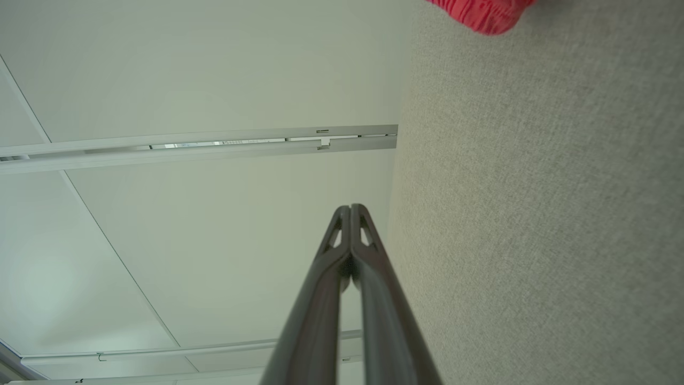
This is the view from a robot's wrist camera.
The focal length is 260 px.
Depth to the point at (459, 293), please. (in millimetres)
about 239 mm
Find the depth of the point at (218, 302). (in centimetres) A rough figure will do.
about 104 cm
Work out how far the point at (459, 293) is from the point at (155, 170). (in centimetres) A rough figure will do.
about 82 cm
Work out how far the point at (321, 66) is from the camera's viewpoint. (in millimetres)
about 667 mm
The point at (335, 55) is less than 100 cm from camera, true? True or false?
true
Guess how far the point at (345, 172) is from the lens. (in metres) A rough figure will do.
about 0.83 m
